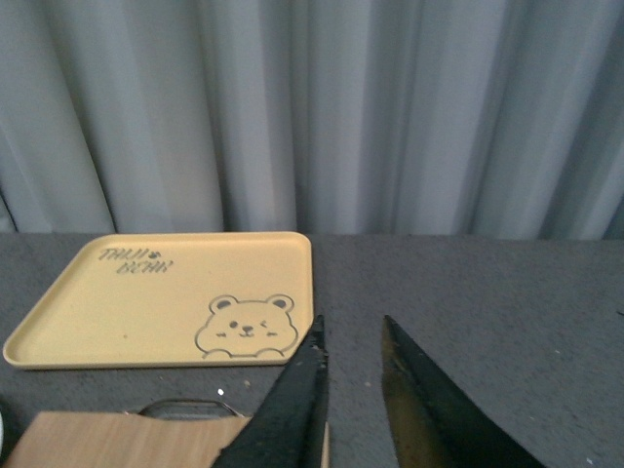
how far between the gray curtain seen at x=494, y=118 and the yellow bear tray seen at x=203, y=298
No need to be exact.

44 centimeters

